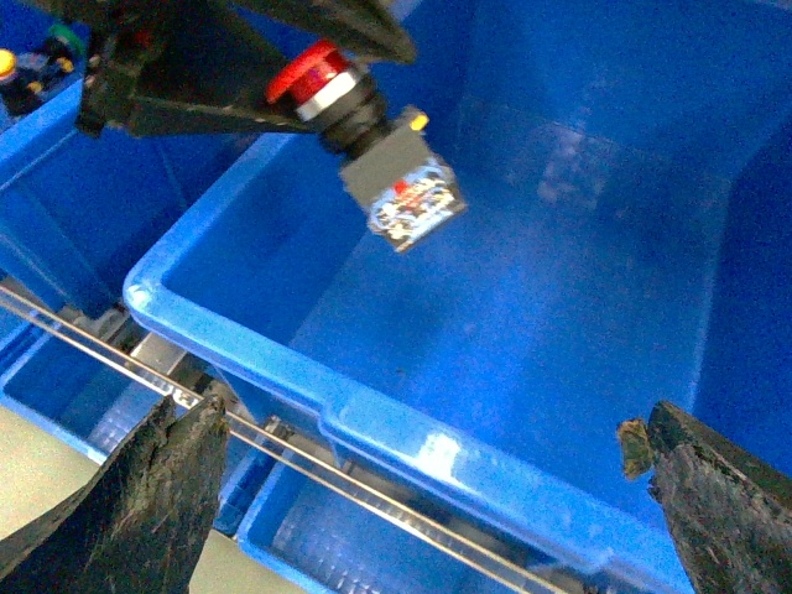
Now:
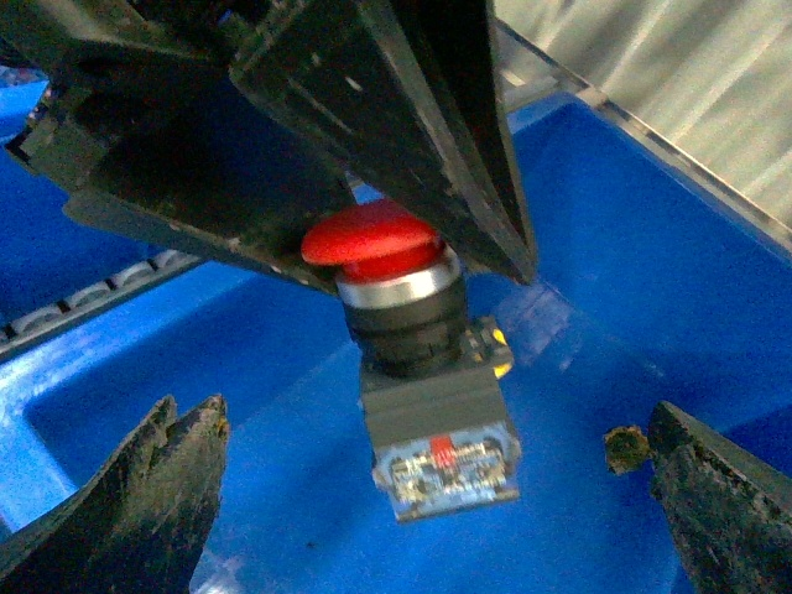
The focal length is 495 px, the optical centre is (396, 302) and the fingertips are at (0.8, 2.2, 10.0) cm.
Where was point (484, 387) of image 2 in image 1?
[410, 139]
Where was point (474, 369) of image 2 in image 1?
[398, 129]
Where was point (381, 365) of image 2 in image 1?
[345, 152]
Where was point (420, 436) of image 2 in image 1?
[385, 186]
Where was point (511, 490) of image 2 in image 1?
[461, 203]
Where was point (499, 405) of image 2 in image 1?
[423, 147]
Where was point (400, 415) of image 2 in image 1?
[366, 177]
